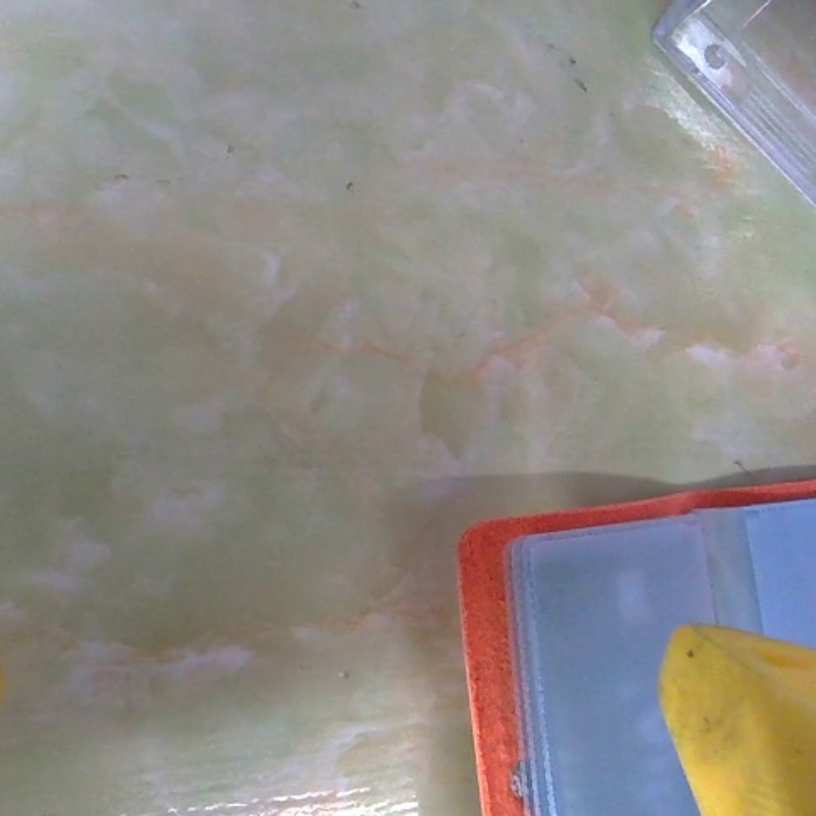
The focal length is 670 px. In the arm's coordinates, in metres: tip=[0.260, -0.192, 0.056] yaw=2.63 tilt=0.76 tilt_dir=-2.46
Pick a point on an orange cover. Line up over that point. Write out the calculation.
Orange cover: at (483, 585)
Spot straight below the gripper: (256, 590)
Gap right in the picture ≈ 0.047 m
Gap up in the picture ≈ 0.001 m
Picture right, in the arm's axes = (cos(yaw), sin(yaw)) = (cos(2.63), sin(2.63)) = (-0.872, 0.490)
Picture up, in the arm's axes = (-sin(yaw), cos(yaw)) = (-0.490, -0.872)
Move = gap right · picture right + gap up · picture up = 0.047 · (-0.872, 0.490) + 0.001 · (-0.490, -0.872) = (-0.041, 0.022) m
Target = tip + move = (0.260, -0.192) + (-0.041, 0.022) = (0.219, -0.170) m
Distance to move = √((-0.041)² + 0.022²) = 0.047 m
Already lined up (within 0.02 m)? 0.047 ≥ 0.02, so no
